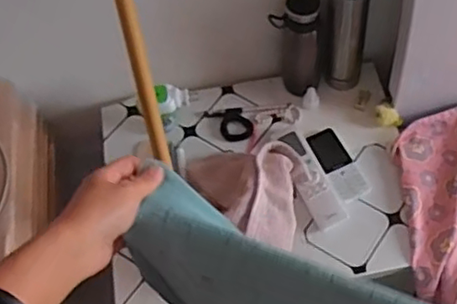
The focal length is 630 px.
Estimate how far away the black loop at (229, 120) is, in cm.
104.0
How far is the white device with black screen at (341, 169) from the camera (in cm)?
99.8
